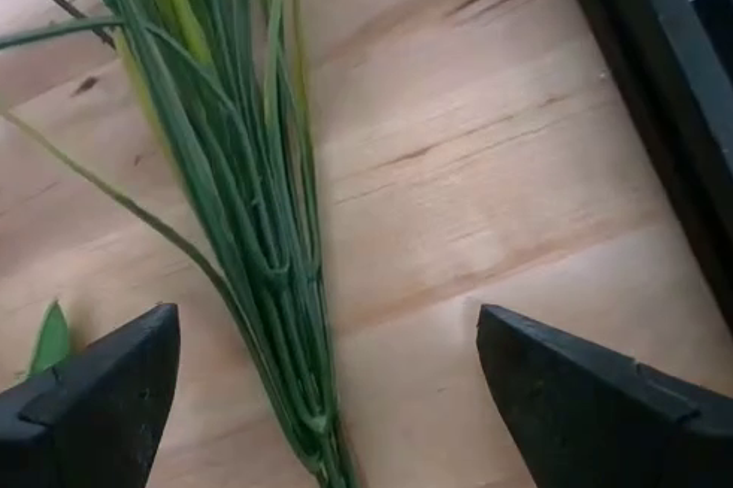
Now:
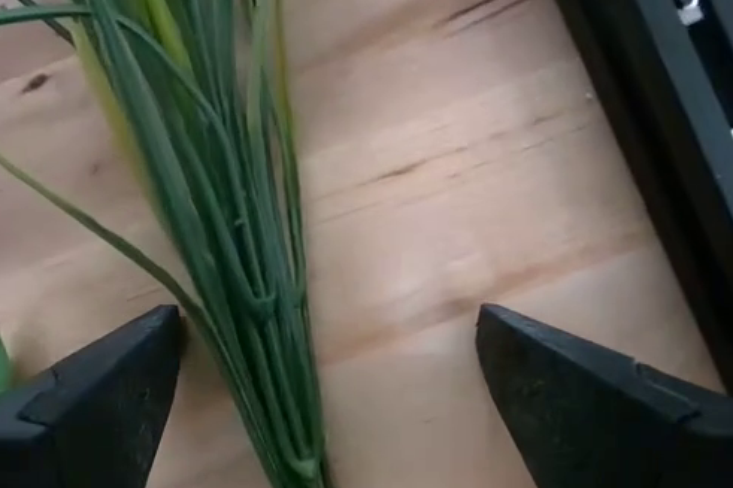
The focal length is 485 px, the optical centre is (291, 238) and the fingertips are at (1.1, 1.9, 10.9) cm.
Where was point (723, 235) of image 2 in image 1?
[732, 209]
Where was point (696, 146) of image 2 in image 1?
[702, 121]
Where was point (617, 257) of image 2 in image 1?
[633, 232]
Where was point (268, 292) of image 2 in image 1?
[282, 265]
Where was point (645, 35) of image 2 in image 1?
[649, 11]
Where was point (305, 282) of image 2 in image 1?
[320, 257]
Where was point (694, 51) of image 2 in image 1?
[701, 25]
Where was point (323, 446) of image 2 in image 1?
[335, 408]
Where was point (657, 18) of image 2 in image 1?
out of view
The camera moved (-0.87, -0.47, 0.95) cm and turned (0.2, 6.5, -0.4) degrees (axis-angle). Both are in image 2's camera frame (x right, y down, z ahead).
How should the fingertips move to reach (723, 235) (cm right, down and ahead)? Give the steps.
Match in image 1: (732, 209)
Lens distortion: small
With the camera's turn undone = (732, 209) rotated by (-0.2, -6.5, 0.4) degrees = (641, 216)
Parallax in x = 641 − 723 = -82 px
Pixels from centre = 641 − 291 = 350 px
Depth = (focal length × move right − pixels from centre × move ahead) / parallax = (485 × (-0.87) − 350 × 0.95) / (-82) = (-421.95 − 332.5) / (-82) = -754.45 / (-82) = 9.2 cm
Right of the camera = (x − centre x) × depth / focal length = (723 − 291) × 9.2 / 485 = 8.2 cm
Down from the camera = (y − centre y) × depth / focal length = (235 − 238) × 9.2 / 485 = -0.1 cm
Offset = (right, down, depth) − fingertips = (8.2, -0.1, 9.2) − (1.1, 1.9, 10.9) = (7.1, -2.0, -1.7) cm
Between the fingers? no
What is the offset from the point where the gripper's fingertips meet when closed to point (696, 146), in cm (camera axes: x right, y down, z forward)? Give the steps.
Match in image 1: (702, 121)
Lens distortion: small
With the camera's turn undone = (702, 121) rotated by (-0.2, -6.5, 0.4) degrees = (616, 135)
Parallax in x = 616 − 696 = -80 px
Pixels from centre = 616 − 291 = 325 px
Depth = (focal length × move right − pixels from centre × move ahead) / parallax = (485 × (-0.87) − 325 × 0.95) / (-80) = (-421.95 − 308.75) / (-80) = -730.7 / (-80) = 9.1 cm
Right of the camera = (x − centre x) × depth / focal length = (696 − 291) × 9.1 / 485 = 7.6 cm
Down from the camera = (y − centre y) × depth / focal length = (146 − 238) × 9.1 / 485 = -1.7 cm
Offset = (right, down, depth) − fingertips = (7.6, -1.7, 9.1) − (1.1, 1.9, 10.9) = (6.5, -3.6, -1.8) cm
Between the fingers? no
